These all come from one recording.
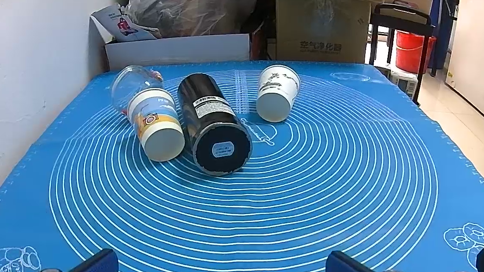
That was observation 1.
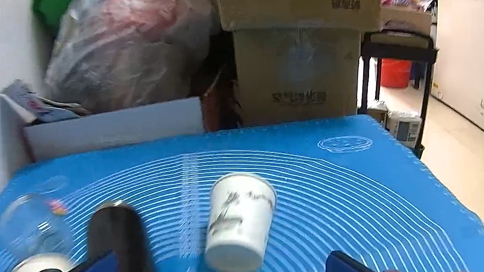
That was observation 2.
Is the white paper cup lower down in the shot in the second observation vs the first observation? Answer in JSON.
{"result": "yes"}
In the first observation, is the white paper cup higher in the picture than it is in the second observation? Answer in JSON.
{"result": "yes"}
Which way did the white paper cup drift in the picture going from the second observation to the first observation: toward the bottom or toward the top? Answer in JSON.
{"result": "toward the top"}
